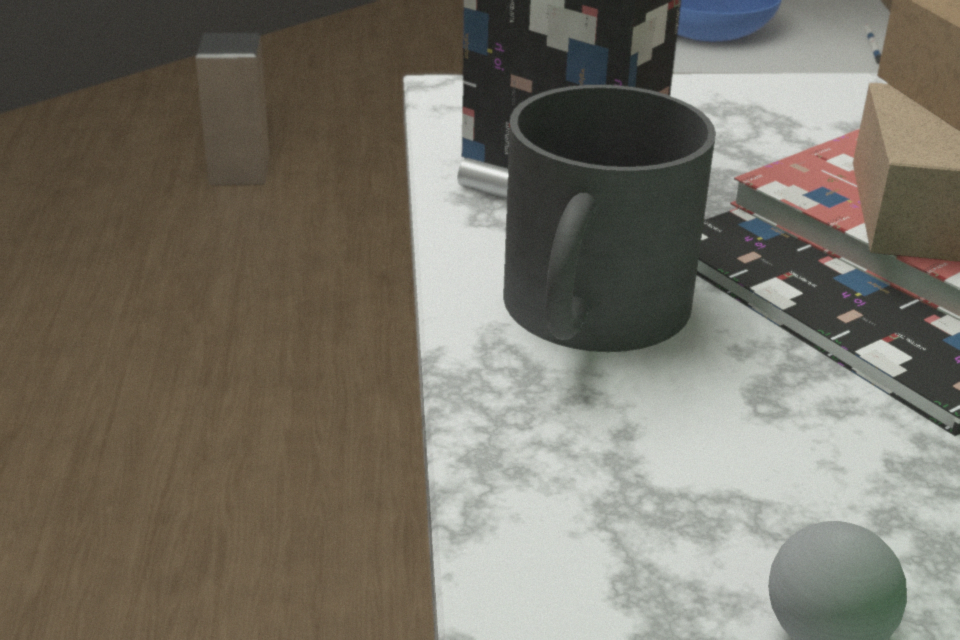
Input: What depth does the camera see the mug at (613,211) at? A rough figure will do. Tell me briefly.
Output: Maybe 0.5 m.
Input: Which of the ball at (837,584) or the spot at pixel (266,34) is the shorter distance from the camera? Answer in a sentence.
Output: The ball at (837,584) is the nearer one.
Input: Does the spot at pixel (298,139) sit beyond the 6 m mark from the camera?
Output: No.
Input: Using depth, how far is the mug at (613,211) from the ball at (837,584)? A rough figure will do. Answer in a sentence.
Output: The distance is about 0.2 m.
Input: Please report the distance between the lens and the spot at pixel (217,223). A rough figure will do. Tell me briefly.
Output: Roughly 2.2 m from the viewpoint.
Input: Calculate the distance from the spot at pixel (298,139) to the spot at pixel (235,539). A rough figure will do. Tell me briefly.
Output: Estimated: 1.1 m.
